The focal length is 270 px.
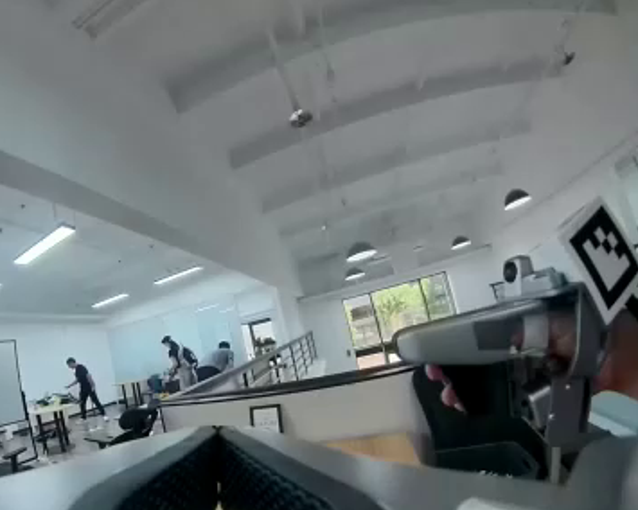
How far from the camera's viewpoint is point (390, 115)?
13.721 ft

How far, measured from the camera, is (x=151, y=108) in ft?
6.44

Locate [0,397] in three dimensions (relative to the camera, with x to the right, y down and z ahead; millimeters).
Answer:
(-2963, 1335, 1158)

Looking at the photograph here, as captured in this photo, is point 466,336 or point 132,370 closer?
point 466,336

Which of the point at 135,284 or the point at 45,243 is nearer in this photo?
the point at 45,243

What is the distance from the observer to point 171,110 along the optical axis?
237.4 cm

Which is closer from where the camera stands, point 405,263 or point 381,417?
point 381,417

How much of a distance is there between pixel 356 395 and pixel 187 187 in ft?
7.06

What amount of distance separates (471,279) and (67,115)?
27.497 ft

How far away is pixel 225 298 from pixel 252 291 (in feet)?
2.21

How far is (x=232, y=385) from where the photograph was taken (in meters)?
2.26

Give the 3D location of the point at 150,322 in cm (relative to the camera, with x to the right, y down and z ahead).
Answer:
(-417.5, 165.5, 572.0)

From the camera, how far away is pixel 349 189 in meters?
5.67

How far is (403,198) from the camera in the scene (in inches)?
247.40

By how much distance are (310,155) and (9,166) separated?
4.08 metres

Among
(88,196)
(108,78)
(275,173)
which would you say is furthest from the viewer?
(275,173)

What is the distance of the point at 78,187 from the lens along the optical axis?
0.97 metres

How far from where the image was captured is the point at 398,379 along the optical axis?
114.5cm

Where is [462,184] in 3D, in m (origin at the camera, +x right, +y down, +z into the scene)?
(3.341, -1.647, 6.423)

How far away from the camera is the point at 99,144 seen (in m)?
1.19

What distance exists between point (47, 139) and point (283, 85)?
275.9 centimetres

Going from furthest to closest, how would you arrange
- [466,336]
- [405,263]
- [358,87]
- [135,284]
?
1. [405,263]
2. [135,284]
3. [358,87]
4. [466,336]

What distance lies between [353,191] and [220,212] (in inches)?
135.39
